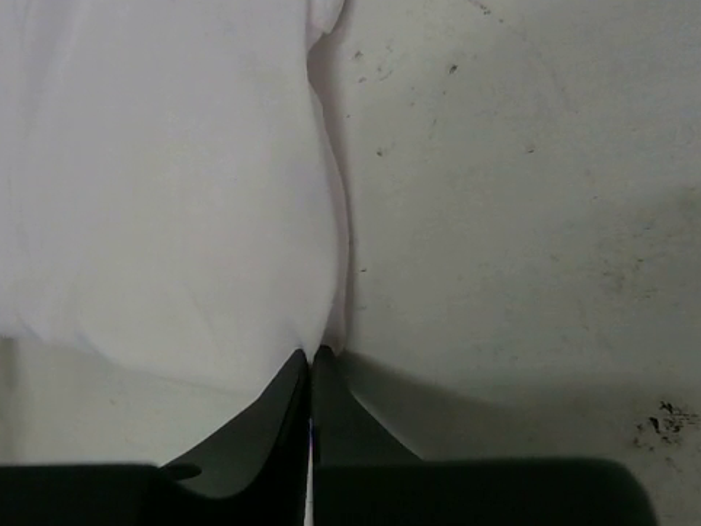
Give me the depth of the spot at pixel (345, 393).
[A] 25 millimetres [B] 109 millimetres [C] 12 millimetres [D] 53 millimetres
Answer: [B]
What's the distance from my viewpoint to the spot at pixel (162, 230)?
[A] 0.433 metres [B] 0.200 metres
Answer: [B]
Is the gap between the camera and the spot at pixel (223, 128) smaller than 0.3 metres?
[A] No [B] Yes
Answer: [B]
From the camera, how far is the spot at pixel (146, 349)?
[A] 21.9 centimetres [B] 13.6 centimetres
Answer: [A]
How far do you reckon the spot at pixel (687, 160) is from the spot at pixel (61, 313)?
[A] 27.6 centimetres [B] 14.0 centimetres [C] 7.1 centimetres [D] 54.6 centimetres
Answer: [A]
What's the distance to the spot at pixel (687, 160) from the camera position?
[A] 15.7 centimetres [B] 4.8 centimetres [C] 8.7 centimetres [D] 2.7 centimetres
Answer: [C]
